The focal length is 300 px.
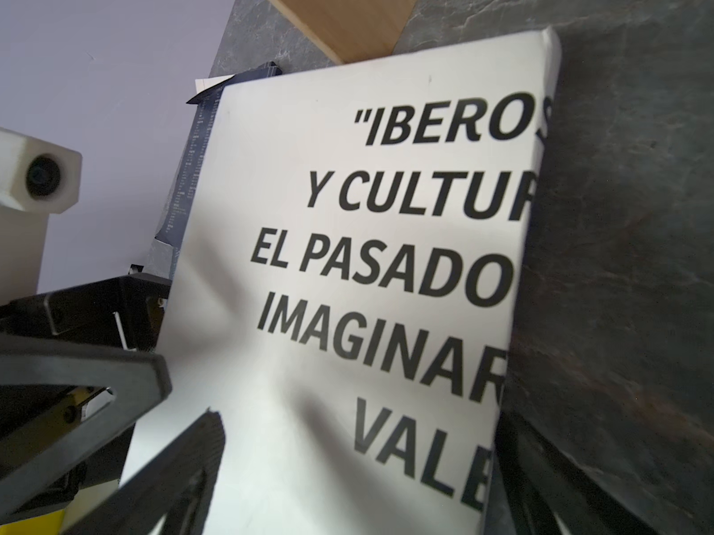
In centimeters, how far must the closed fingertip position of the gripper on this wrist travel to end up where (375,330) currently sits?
2.9

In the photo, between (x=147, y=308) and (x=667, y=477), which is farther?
(x=147, y=308)

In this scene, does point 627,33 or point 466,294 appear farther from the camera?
point 627,33

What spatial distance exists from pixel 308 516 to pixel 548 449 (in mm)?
76

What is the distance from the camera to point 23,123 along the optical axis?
385mm

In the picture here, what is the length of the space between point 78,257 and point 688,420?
68.3cm

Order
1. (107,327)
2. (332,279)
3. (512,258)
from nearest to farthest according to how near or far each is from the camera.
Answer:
1. (512,258)
2. (332,279)
3. (107,327)

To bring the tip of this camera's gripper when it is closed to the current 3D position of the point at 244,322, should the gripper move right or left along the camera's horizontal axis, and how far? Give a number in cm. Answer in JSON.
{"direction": "left", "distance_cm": 4.7}

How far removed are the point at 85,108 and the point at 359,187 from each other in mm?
504

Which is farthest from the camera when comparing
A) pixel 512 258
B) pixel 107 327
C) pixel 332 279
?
pixel 107 327

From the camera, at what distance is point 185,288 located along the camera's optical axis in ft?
0.499

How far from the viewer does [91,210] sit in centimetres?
46.1

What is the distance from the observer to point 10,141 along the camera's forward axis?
126 mm

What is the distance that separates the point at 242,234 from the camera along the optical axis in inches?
5.50

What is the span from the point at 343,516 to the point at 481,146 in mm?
118

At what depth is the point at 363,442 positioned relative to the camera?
97mm

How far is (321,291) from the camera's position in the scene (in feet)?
0.372

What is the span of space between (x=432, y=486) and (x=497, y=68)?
0.122 m

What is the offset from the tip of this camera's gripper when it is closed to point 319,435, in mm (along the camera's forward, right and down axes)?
(8, -12, 6)

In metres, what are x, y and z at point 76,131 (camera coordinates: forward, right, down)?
(0.411, -0.388, -0.177)

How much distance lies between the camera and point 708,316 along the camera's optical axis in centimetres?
9.6

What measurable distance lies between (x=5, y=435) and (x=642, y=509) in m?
0.227

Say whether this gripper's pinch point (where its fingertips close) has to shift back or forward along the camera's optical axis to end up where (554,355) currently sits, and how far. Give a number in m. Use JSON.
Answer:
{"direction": "forward", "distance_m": 0.025}

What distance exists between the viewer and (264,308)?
0.410ft

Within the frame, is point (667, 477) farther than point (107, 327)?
No

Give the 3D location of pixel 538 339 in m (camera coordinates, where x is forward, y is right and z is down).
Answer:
(0.125, 0.075, 0.028)

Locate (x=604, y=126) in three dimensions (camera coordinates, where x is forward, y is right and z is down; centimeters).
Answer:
(12.0, 10.0, -5.4)
